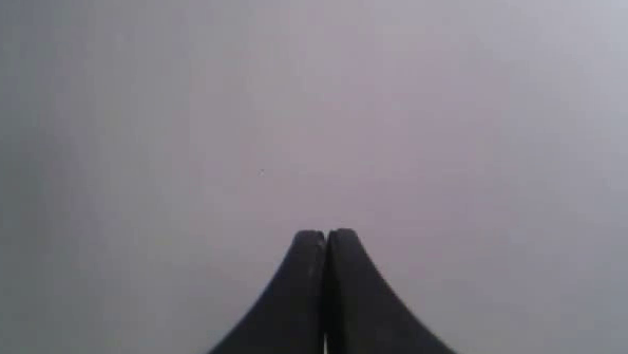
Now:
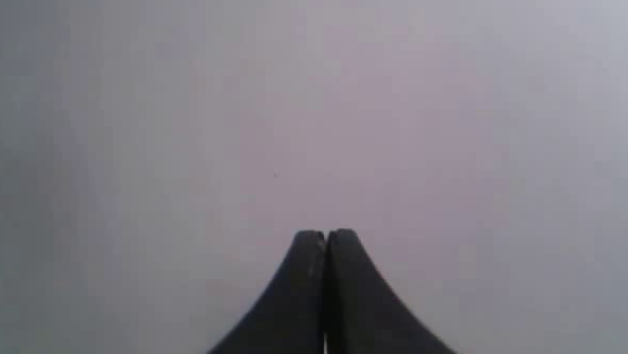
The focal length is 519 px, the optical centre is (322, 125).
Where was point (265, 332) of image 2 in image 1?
on the gripper
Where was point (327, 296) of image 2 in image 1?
on the gripper
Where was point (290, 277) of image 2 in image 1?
on the gripper
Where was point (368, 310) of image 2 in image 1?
on the gripper
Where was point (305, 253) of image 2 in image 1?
on the gripper
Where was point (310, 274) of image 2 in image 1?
on the gripper
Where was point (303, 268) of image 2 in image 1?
on the gripper
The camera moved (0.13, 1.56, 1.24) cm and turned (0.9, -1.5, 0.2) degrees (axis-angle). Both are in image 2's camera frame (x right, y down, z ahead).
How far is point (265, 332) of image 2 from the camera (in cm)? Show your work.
In image 1: it moves with the camera, so can't triangulate
Depth ≈ 7.6 cm
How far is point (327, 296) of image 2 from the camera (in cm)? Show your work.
In image 1: it moves with the camera, so can't triangulate
Depth ≈ 9.9 cm
